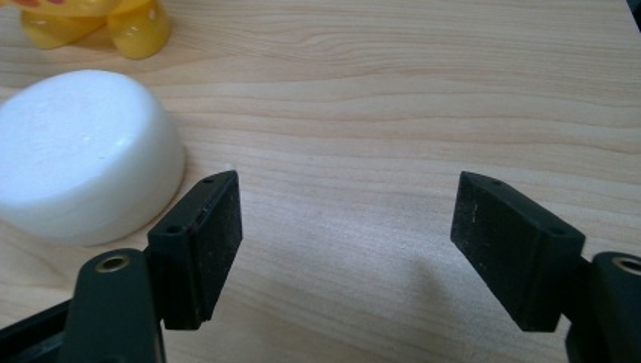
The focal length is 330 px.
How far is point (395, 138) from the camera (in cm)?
14.8
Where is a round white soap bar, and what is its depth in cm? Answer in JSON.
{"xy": [92, 156], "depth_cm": 10.5}
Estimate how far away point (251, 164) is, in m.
0.144
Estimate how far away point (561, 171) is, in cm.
13.5
